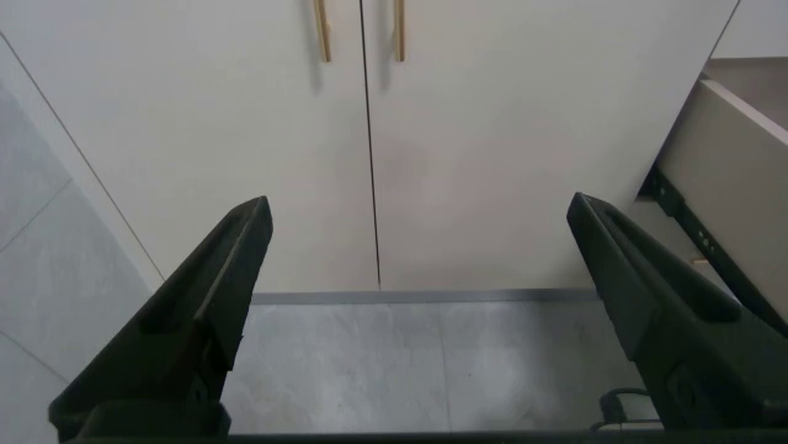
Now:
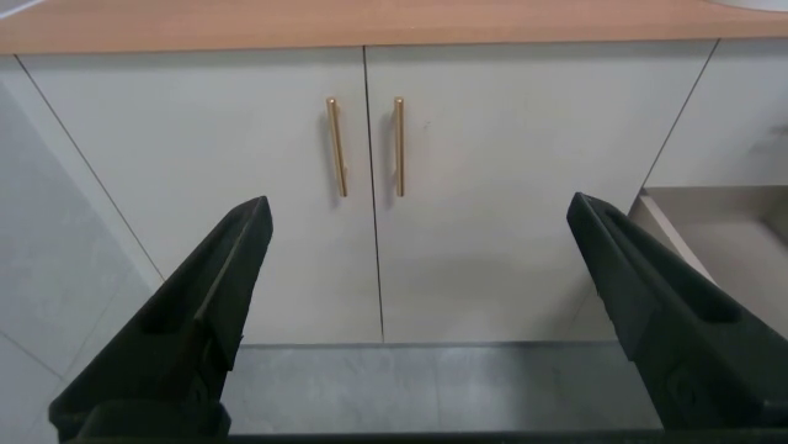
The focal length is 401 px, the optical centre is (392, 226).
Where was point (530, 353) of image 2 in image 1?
[548, 308]
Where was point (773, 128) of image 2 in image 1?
out of view
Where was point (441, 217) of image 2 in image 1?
[450, 106]
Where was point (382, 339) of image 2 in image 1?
[378, 287]
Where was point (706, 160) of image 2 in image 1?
out of view
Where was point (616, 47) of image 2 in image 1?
out of view
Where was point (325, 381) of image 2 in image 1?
[313, 339]
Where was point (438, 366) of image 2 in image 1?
[444, 323]
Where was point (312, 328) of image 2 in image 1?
[295, 271]
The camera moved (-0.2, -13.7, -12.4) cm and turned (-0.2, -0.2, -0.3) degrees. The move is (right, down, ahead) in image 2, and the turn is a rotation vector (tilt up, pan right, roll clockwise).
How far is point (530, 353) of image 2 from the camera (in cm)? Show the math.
Match in image 1: (548, 308)
Lens distortion: small
With the camera's turn undone = (548, 308) rotated by (0.2, 0.2, 0.3) degrees = (549, 307)
Shift in y = 307 - 353 = -46 px
Pixels from centre = 307 - 226 = 81 px
Depth = (focal length × move down - pixels from centre × move ahead) / shift = (401 × (-13.7) - 81 × (-12.4)) / (-46) = (-5493.7 - (-1004.4)) / (-46) = -4489.3 / (-46) = 97.6 cm
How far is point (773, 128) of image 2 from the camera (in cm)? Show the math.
Match in image 1: out of view, so can't triangulate
Estimated depth ≈ 52.4 cm
